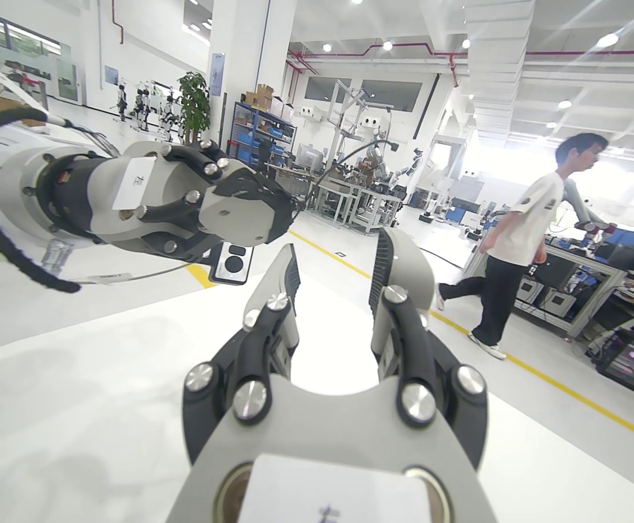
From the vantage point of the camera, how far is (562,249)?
2.514 meters

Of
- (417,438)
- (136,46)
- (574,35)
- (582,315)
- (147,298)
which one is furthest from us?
(136,46)

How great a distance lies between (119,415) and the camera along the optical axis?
271mm

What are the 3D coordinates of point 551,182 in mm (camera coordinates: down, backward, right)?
(-429, -1522, 1480)

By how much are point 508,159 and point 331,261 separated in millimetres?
6162

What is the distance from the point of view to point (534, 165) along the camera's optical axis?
5615 mm

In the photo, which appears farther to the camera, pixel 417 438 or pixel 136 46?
pixel 136 46

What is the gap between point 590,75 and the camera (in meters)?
3.890

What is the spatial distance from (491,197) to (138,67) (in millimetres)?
9130

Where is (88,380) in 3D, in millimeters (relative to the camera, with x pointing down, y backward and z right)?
(182, -293, -331)

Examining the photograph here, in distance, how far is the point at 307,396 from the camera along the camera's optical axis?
59mm

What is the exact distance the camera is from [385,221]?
449.9cm

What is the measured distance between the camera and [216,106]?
14.558ft

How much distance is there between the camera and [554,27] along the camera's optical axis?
3.568m

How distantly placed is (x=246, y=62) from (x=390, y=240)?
225.89 inches

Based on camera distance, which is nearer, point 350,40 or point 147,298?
point 147,298

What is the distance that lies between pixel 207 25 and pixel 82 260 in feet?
22.746

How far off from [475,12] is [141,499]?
523.1cm

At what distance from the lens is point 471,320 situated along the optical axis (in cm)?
226.5

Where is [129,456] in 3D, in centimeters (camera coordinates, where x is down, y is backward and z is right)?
(23.4, -24.1, -22.7)

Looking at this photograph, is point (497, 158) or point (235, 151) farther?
point (497, 158)

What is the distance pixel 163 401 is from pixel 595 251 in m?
3.907

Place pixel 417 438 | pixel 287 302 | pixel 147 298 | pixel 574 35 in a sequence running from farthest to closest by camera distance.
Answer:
pixel 574 35
pixel 147 298
pixel 287 302
pixel 417 438
